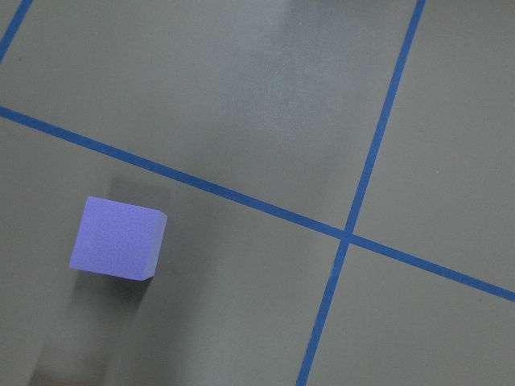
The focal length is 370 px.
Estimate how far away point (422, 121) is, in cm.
42.5
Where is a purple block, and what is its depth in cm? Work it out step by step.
Location: (118, 240)
Opposite edges: (111, 274), (126, 203)
Span in pixels = √((126 - 111)² + (274 - 203)²) = 73 px
Real span ≈ 6.0 cm
Distance from the camera = focal length · real span / span in pixels = 370 · 6.0 / 73 = 30.4 cm
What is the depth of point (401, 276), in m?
0.399
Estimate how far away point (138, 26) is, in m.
0.399
